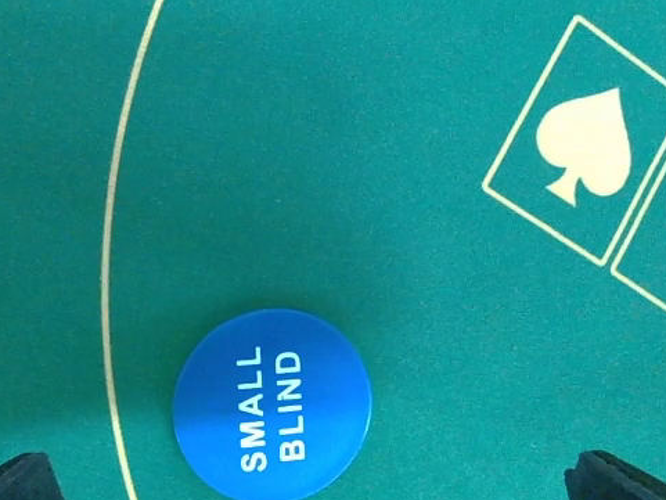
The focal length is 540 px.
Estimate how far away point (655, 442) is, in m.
0.157
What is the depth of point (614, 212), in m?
0.151
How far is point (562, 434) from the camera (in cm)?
15.1
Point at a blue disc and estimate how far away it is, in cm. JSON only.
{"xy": [272, 407], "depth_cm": 13.2}
